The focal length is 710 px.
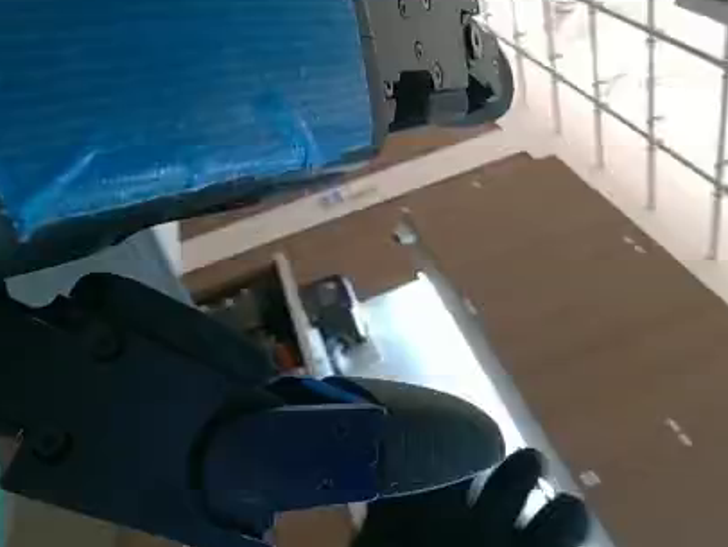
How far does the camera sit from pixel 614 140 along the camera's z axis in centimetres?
385.5

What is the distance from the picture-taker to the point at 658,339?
100.90 inches

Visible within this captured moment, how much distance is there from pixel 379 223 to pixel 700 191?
1574 mm

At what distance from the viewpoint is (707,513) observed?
6.521 feet

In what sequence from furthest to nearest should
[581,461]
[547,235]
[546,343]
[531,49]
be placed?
[531,49] → [547,235] → [546,343] → [581,461]

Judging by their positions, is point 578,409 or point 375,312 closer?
point 578,409

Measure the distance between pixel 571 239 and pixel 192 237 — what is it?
205.5 centimetres

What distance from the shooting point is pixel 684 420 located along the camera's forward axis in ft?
7.421

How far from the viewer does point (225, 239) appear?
3908mm

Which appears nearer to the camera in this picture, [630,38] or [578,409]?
[578,409]

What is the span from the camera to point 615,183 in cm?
373.6

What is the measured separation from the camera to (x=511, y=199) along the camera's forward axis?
3.466 m

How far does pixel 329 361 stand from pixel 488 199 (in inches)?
44.66

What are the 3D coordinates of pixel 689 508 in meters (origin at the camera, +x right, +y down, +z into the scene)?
(0.976, 0.704, 2.016)

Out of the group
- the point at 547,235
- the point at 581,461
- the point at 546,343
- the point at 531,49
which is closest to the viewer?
the point at 581,461

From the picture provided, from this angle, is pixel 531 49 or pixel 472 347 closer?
pixel 472 347

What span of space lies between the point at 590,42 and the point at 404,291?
5.680ft

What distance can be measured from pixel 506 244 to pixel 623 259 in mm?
523

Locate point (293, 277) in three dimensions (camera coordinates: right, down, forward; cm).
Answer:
(-34.2, 2.2, 346.0)

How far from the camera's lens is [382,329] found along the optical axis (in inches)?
130.40

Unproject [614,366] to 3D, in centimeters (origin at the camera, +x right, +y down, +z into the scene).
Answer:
(91.4, 34.1, 251.3)

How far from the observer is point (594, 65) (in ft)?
12.414

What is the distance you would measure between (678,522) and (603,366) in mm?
668
